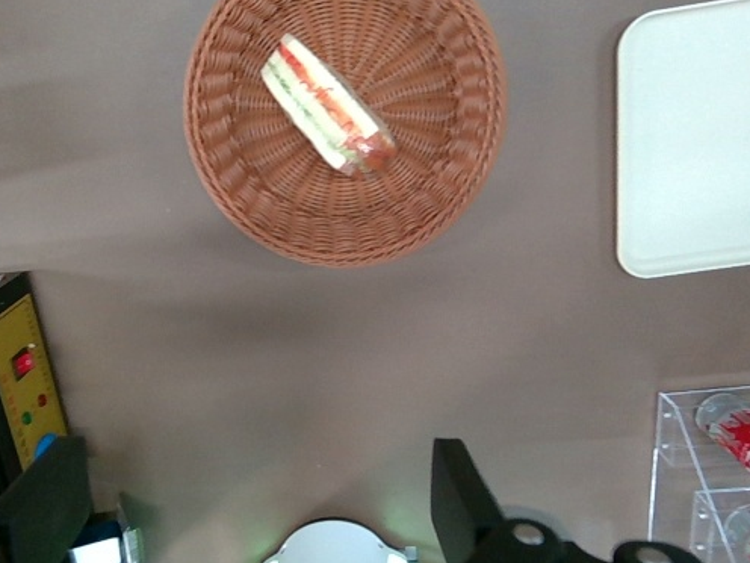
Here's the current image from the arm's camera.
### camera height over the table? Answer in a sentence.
The camera is at 23.8 inches.

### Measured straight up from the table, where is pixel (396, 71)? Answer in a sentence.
It's 0.6 inches up.

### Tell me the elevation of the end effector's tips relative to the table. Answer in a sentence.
The tips are 18.3 inches up.

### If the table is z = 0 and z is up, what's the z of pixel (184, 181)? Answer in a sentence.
It's 0.0 inches up.

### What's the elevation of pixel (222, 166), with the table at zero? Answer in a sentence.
Its height is 1.5 inches.

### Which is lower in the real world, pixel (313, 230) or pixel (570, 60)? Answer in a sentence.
Pixel (570, 60) is lower.

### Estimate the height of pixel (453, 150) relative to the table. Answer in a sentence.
It's 0.9 inches up.

